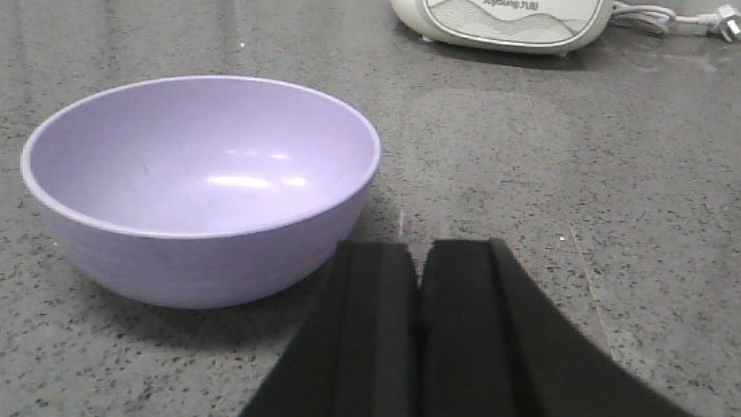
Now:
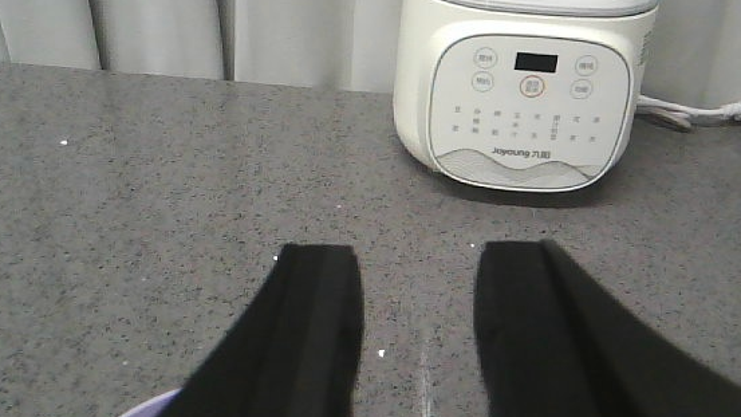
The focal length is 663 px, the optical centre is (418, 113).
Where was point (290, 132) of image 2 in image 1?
[286, 11]
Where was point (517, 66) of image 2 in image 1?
out of view
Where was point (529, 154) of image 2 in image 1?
[518, 5]
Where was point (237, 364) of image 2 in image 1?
on the gripper
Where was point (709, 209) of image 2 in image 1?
[687, 79]
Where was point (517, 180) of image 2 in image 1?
[506, 33]
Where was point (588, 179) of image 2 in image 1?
[573, 34]
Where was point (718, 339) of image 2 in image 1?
[697, 147]
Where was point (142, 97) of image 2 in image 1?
out of view
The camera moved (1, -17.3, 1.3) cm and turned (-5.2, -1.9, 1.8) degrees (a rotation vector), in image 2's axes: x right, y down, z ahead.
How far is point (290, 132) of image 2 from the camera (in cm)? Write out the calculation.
In image 1: (286, 11)
Lens distortion: small
Without the rotation = (286, 11) rotated by (5.2, 1.9, -1.8) degrees = (302, -47)
Parallax in y = -47 - 132 = -179 px
Pixels from centre = -47 - 113 = -160 px
Depth = (focal length * move down - pixels from centre * move ahead) / parallax = (663 * (-17.3) - (-160) * 1.3) / (-179) = (-11469.9 - (-208)) / (-179) = -11261.9 / (-179) = 62.9 cm
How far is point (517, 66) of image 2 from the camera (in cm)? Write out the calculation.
In image 1: out of view, so can't triangulate
Depth ~ 48.4 cm
